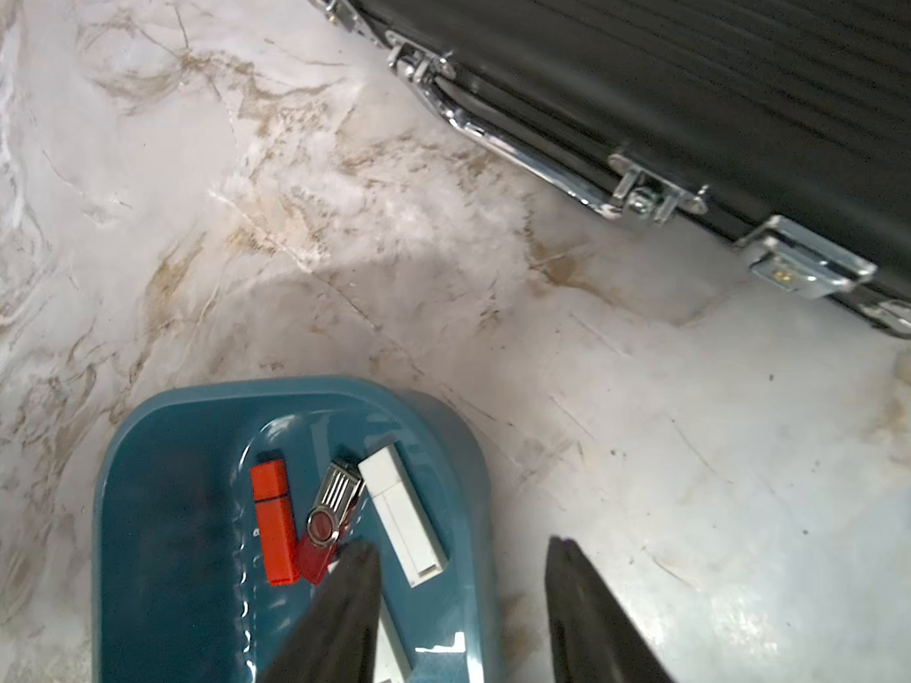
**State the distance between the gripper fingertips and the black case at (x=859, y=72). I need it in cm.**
The gap is 14.5 centimeters.

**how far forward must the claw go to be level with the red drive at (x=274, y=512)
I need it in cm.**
About 9.2 centimeters.

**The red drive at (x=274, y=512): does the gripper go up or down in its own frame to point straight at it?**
The gripper should go down.

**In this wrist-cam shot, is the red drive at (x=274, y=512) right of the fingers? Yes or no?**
no

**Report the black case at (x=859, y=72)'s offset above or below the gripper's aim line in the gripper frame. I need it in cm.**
Move 8.8 centimeters up.

